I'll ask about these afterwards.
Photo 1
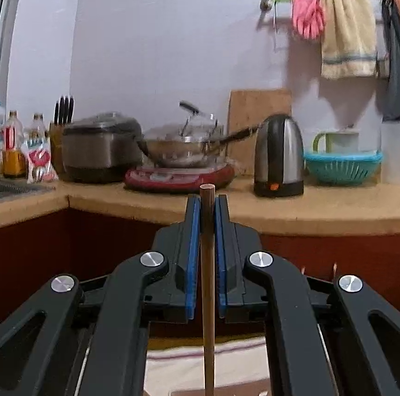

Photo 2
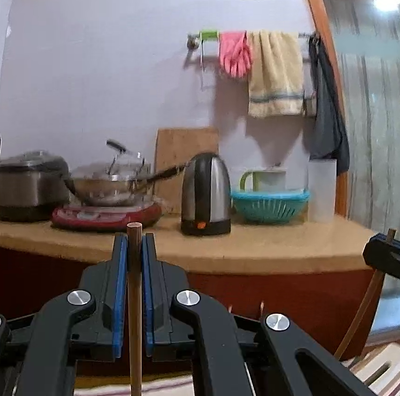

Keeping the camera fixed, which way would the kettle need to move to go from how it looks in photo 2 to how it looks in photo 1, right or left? Right.
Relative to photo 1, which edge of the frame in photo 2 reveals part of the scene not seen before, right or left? Right.
